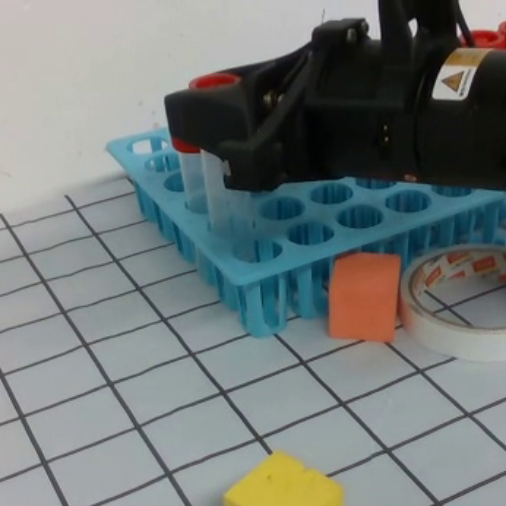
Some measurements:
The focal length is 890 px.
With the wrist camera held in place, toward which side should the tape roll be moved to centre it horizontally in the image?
left
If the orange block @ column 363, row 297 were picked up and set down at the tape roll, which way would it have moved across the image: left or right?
right
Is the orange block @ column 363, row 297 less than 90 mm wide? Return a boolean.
true
